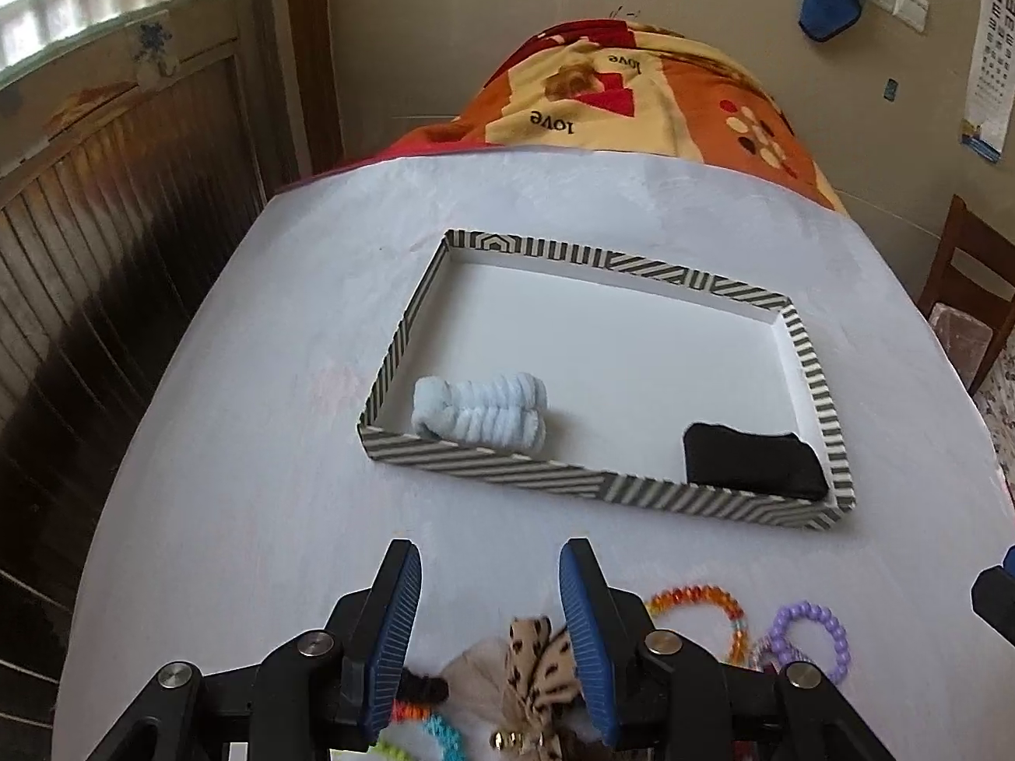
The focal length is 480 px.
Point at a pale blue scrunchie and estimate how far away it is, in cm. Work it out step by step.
Pixel: (482, 414)
Edges: (412, 408), (543, 415)
Apparent span = √((543 - 412)² + (415 - 408)²) = 131 px
True span ≈ 7.8 cm
Distance = focal length × true span / apparent span = 480 × 7.8 / 131 = 28.6 cm
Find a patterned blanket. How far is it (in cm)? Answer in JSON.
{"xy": [638, 102], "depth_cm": 48.8}
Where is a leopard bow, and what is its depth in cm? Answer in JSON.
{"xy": [541, 717], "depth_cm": 19.8}
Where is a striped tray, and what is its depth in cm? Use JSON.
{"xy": [569, 471], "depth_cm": 26.5}
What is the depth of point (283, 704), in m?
0.060
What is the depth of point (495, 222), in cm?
43.9
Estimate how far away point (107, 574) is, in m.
0.235
